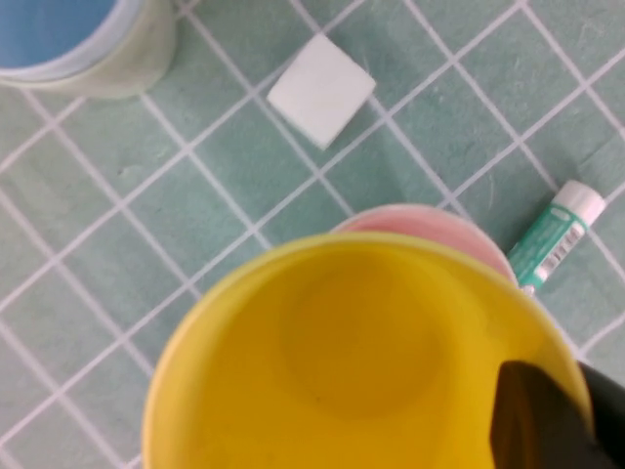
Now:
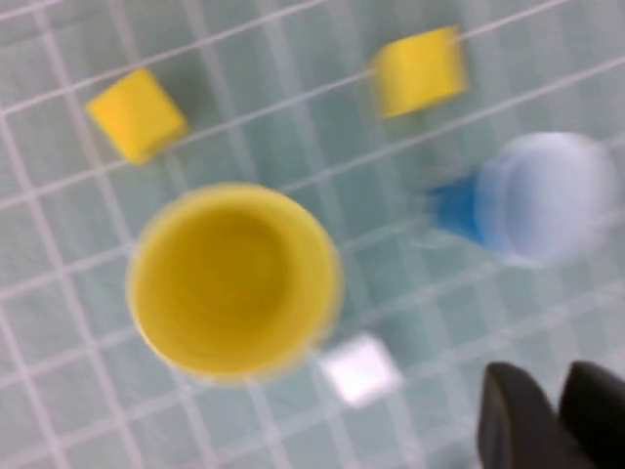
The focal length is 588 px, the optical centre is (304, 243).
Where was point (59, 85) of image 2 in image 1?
out of view
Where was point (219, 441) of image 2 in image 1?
[187, 266]
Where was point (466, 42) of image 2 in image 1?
out of view
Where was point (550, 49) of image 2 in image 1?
out of view
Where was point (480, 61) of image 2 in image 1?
out of view
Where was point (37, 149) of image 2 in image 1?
out of view
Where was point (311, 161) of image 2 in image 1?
out of view
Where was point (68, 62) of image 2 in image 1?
out of view
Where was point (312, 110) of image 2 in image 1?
out of view
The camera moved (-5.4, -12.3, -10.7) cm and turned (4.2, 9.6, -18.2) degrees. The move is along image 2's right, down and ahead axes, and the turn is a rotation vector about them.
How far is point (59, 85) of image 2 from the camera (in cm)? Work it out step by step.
Match in image 1: out of view, so can't triangulate
Depth by eye ≈ 35.6 cm
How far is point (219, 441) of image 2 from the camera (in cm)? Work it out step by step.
Match in image 1: (187, 266)
Lens distortion: small
With the camera's turn undone = (187, 266) rotated by (-4.2, -9.6, 18.2) degrees = (73, 255)
Disparity in y = 255 - 441 = -186 px
Pixels from centre = 255 - 243 = 12 px
Depth = (focal length * move down - pixels from centre * move ahead) / disparity = (588 * (-12.3) - 12 * (-10.7)) / (-186) = (-7232.4 - (-128.4)) / (-186) = -7104 / (-186) = 38.2 cm
